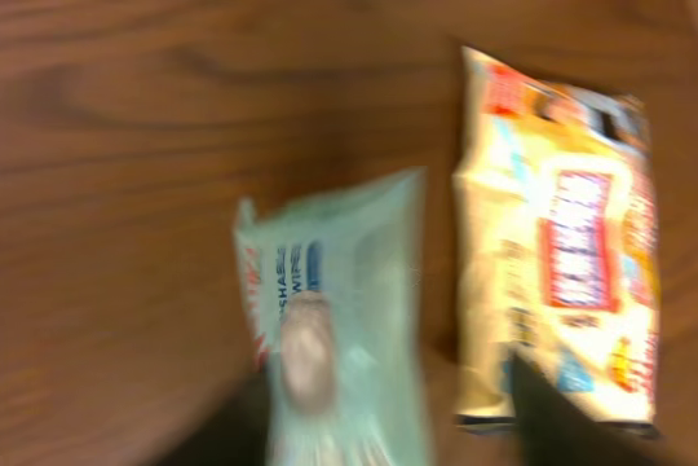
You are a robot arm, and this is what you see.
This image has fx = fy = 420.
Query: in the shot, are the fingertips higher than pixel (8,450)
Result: yes
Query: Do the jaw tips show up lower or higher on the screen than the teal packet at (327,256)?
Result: lower
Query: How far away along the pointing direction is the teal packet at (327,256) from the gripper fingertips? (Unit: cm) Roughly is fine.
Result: 14
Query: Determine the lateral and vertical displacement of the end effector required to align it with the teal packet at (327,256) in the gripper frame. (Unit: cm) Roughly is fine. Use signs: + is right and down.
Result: -3, 4
